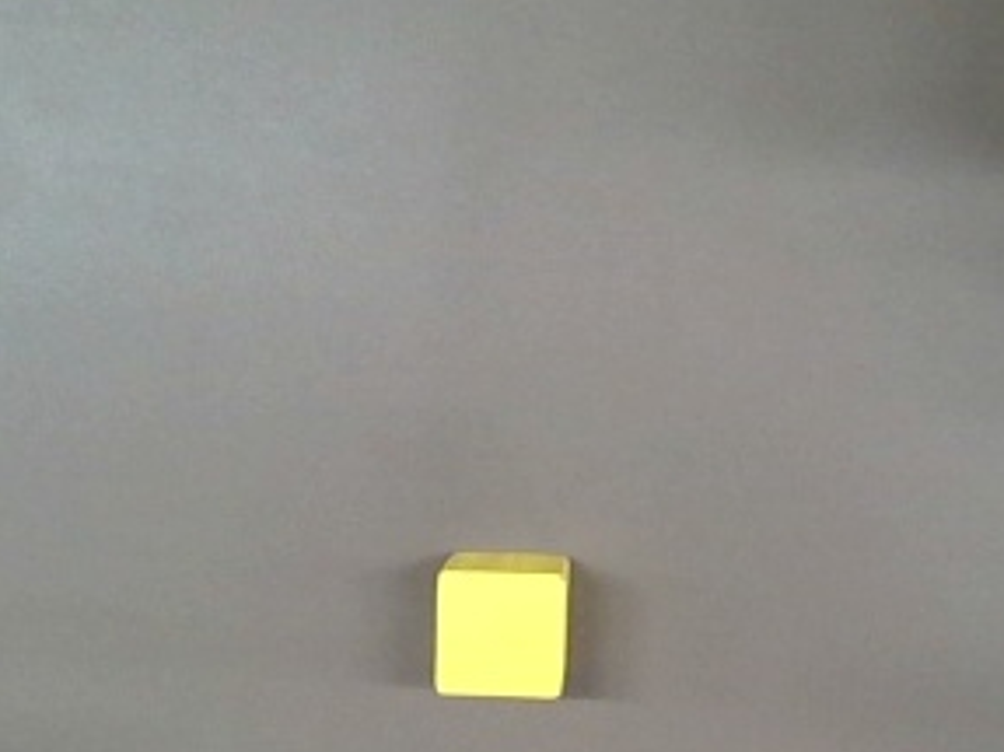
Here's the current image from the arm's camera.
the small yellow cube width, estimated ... 5.2 centimetres
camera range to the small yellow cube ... 51.9 centimetres
